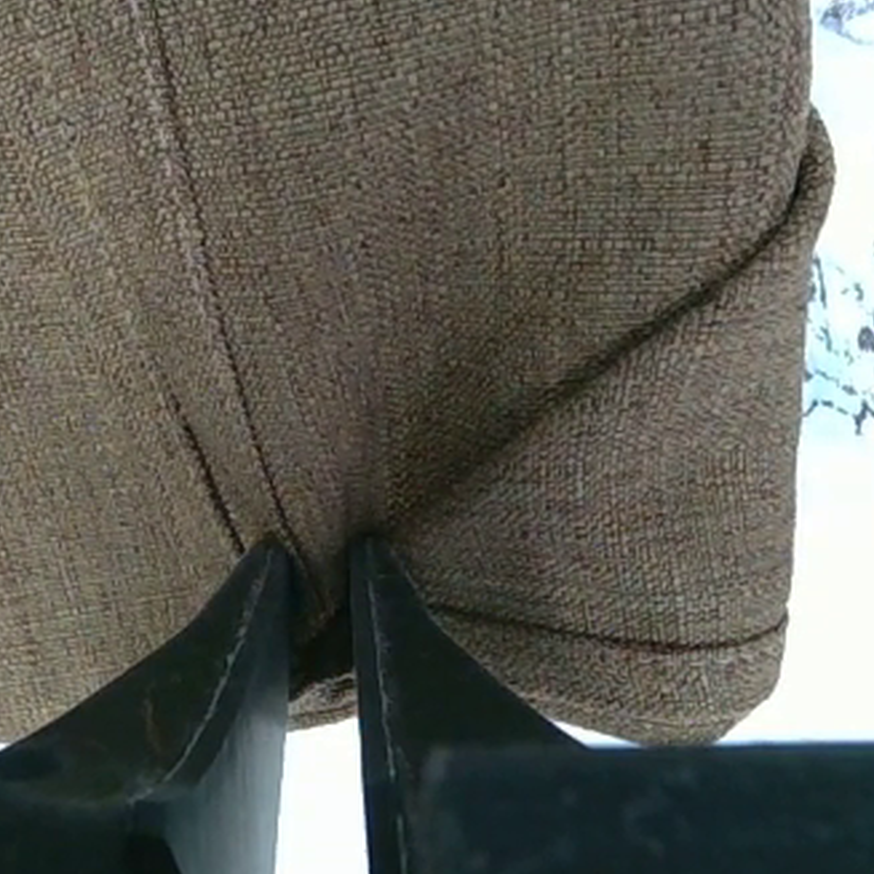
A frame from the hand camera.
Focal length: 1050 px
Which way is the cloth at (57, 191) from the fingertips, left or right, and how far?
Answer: Left 28 mm.
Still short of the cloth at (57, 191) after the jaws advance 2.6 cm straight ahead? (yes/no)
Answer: No.
